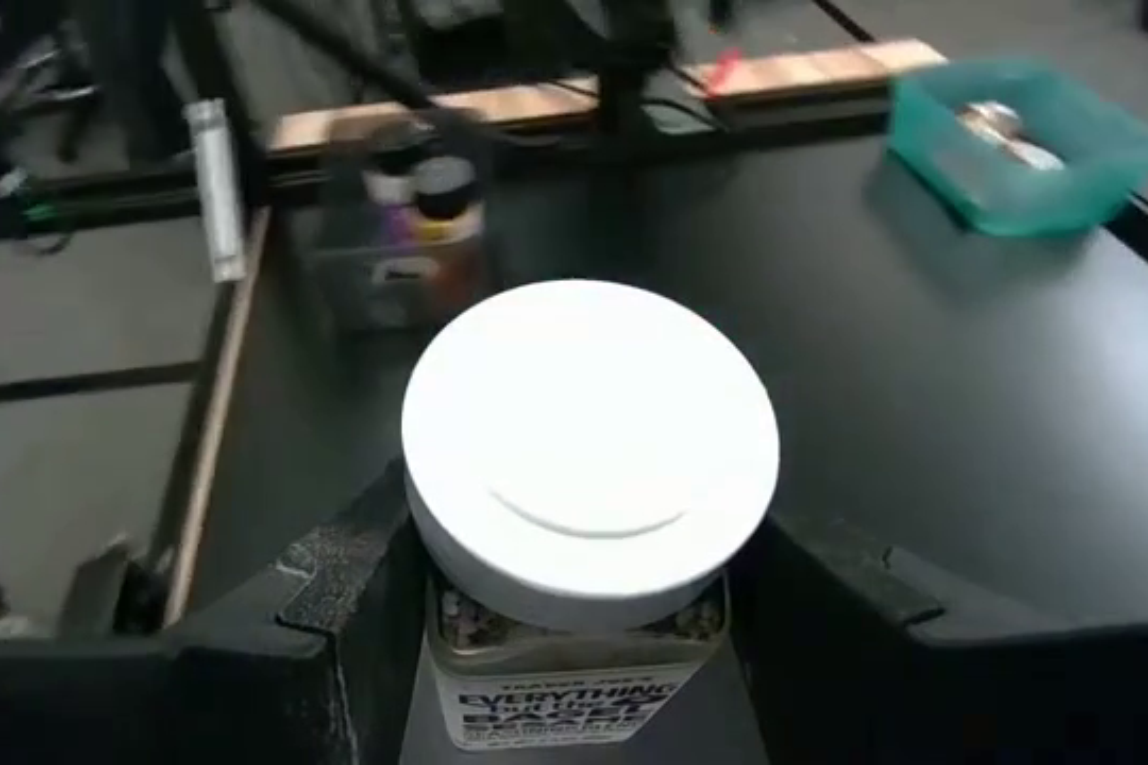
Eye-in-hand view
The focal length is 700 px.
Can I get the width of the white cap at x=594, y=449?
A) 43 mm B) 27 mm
A
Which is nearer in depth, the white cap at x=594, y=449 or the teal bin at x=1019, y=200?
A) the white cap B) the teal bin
A
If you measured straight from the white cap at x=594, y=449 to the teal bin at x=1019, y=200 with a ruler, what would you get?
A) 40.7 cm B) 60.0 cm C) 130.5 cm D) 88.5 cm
B
